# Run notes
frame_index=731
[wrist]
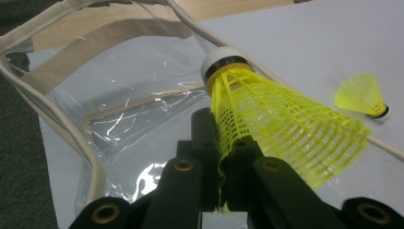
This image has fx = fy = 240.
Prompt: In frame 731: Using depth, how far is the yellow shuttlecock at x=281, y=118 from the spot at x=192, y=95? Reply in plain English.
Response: Roughly 25.0 centimeters.

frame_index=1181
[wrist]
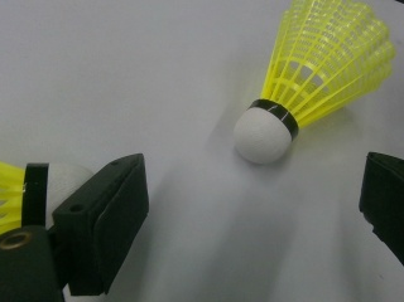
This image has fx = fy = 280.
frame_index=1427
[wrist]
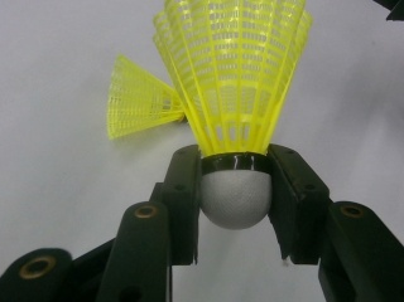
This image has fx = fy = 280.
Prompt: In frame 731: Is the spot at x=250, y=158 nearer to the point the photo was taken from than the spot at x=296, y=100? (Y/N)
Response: Y

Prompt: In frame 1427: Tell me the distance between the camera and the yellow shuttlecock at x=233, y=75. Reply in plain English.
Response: The depth is 9.3 centimeters.

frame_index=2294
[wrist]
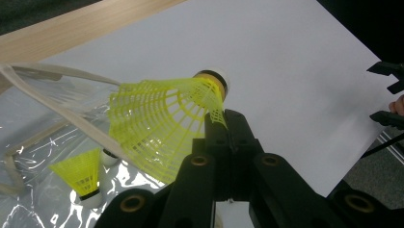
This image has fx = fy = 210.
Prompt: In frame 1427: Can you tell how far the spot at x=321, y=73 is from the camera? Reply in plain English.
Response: Roughly 30.8 centimeters.

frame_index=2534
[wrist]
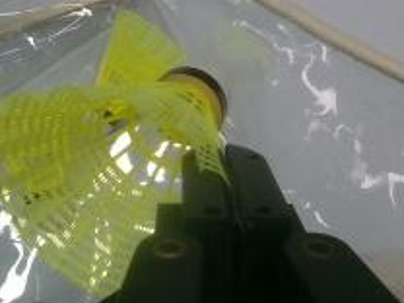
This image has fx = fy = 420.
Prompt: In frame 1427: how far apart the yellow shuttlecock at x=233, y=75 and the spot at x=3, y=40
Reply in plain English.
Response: Roughly 25.5 centimeters.

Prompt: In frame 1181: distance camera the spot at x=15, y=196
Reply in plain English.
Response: About 8.7 centimeters.

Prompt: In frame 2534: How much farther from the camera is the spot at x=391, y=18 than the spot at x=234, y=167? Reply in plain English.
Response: About 27.8 centimeters.

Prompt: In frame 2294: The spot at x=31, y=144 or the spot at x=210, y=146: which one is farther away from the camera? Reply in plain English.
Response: I'd go with the spot at x=31, y=144.

